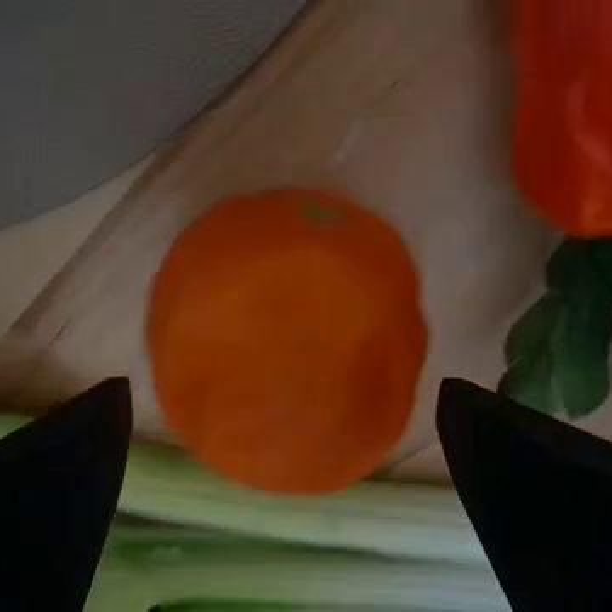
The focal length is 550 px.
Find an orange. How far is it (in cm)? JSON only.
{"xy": [286, 334], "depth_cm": 11.6}
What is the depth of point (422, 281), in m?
0.173
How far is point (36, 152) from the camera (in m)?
0.153
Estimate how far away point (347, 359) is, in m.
0.117
